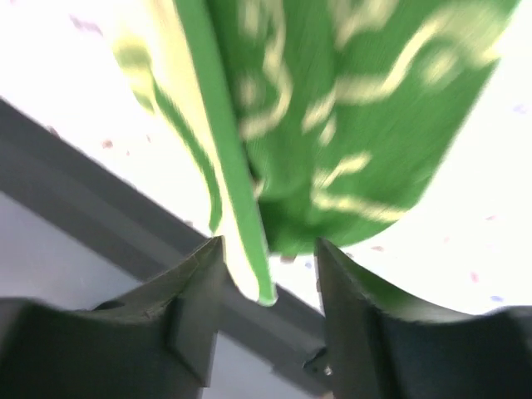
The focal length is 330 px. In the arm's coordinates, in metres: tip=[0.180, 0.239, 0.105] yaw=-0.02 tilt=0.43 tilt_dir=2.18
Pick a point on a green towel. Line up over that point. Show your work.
Green towel: at (317, 112)
Spot straight below the gripper: (303, 169)
Gap right in the picture ≈ 0.006 m
Gap up in the picture ≈ 0.038 m
Picture right, in the arm's axes = (cos(yaw), sin(yaw)) = (cos(-0.02), sin(-0.02)) = (1.000, -0.020)
Picture up, in the arm's axes = (-sin(yaw), cos(yaw)) = (0.020, 1.000)
Move = gap right * picture right + gap up * picture up = 0.006 * (1.000, -0.020) + 0.038 * (0.020, 1.000) = (0.007, 0.038) m
Target = tip + move = (0.180, 0.239) + (0.007, 0.038) = (0.187, 0.277) m
Length of the move = sqrt(0.007^2 + 0.038^2) = 0.039 m
Lined up to begin with (within 0.02 m)? 0.039 >= 0.02, so no
